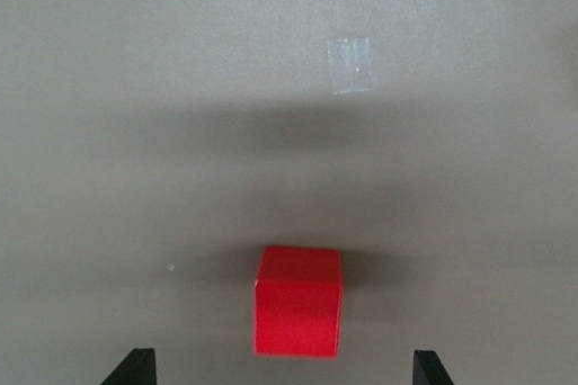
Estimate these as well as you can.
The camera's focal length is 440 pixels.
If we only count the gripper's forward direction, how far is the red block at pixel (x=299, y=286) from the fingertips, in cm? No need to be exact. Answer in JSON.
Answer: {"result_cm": 7}
